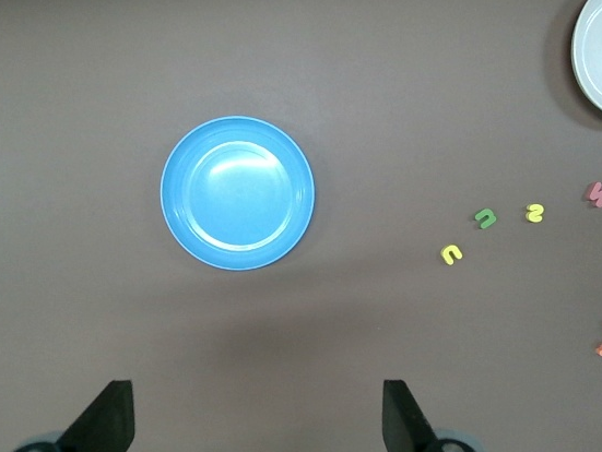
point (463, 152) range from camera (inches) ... 23
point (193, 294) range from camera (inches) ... 23
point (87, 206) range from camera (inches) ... 22
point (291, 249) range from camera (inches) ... 22
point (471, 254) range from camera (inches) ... 23
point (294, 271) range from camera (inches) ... 23
